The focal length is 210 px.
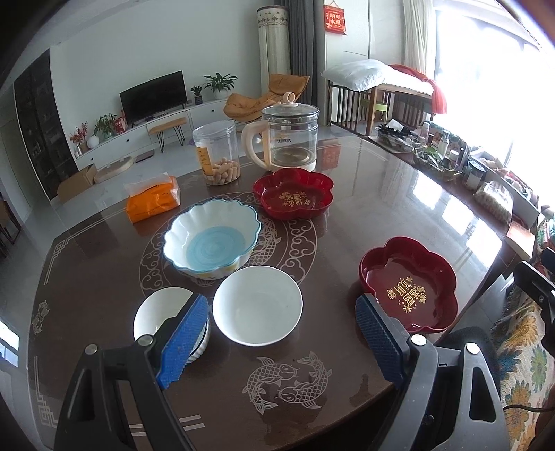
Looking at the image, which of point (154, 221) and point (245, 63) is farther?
point (245, 63)

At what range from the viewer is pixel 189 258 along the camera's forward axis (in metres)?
0.364

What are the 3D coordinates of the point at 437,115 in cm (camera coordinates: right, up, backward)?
(214.5, 169.9, -196.5)

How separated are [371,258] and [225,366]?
0.889 ft

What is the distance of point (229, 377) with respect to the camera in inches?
9.23

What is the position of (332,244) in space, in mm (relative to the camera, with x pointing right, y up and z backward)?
(97, -11, -390)

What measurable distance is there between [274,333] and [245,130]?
0.447 meters

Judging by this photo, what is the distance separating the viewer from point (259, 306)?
28.7cm

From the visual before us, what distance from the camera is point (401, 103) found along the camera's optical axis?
2388 millimetres

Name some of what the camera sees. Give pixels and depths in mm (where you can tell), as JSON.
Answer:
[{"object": "glass kettle", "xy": [289, 139]}, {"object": "blue-and-white scalloped bowl", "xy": [211, 239], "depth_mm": 397}, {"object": "cluttered side table", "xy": [451, 156], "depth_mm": 735}, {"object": "clear snack jar", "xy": [216, 153]}, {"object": "plain white bowl", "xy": [257, 305], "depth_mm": 288}, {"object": "small ribbed white bowl", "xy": [156, 312], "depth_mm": 255}]

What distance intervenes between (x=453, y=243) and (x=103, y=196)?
260.4cm

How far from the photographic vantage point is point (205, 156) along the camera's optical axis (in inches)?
18.86

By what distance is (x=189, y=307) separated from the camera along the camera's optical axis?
9.6cm

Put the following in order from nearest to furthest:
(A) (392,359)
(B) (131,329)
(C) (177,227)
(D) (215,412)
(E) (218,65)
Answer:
(A) (392,359)
(D) (215,412)
(B) (131,329)
(C) (177,227)
(E) (218,65)

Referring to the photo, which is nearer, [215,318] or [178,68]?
[215,318]

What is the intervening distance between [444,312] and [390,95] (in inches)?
126.20

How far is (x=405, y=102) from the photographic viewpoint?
2.320 meters

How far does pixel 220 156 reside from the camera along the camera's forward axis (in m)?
0.498
